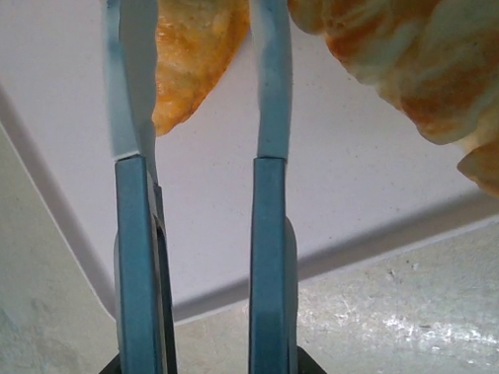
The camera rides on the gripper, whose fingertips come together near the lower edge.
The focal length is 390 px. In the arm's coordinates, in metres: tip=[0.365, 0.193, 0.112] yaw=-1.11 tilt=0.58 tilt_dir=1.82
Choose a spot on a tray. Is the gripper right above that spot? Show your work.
Tray: at (375, 192)
Where the gripper would land: (211, 366)
Error right in the picture: about 0.015 m
Error up in the picture: about 0.023 m
Picture right, in the arm's axes = (cos(yaw), sin(yaw)) = (cos(-1.11), sin(-1.11)) = (0.445, -0.896)
Picture up, in the arm's axes = (-sin(yaw), cos(yaw)) = (0.896, 0.445)
Move = error right * picture right + error up * picture up = 0.015 * (0.445, -0.896) + 0.023 * (0.896, 0.445) = (0.027, -0.003) m
New position = tip + move = (0.365, 0.193) + (0.027, -0.003) = (0.392, 0.190) m
Length of the move = sqrt(0.027^2 + (-0.003)^2) = 0.027 m
Lined up (within 0.02 m)? 0.027 >= 0.02, so no
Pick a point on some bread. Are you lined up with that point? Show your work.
Bread: at (441, 58)
Where the gripper would land: (211, 366)
Error right in the picture: about 0.034 m
Error up in the picture: about 0.070 m
Picture right, in the arm's axes = (cos(yaw), sin(yaw)) = (cos(-1.11), sin(-1.11)) = (0.445, -0.896)
Picture up, in the arm's axes = (-sin(yaw), cos(yaw)) = (0.896, 0.445)
Move = error right * picture right + error up * picture up = 0.034 * (0.445, -0.896) + 0.070 * (0.896, 0.445) = (0.078, 0.001) m
New position = tip + move = (0.365, 0.193) + (0.078, 0.001) = (0.443, 0.194) m
Length of the move = sqrt(0.078^2 + 0.001^2) = 0.078 m
Lined up (within 0.02 m)? 0.078 >= 0.02, so no
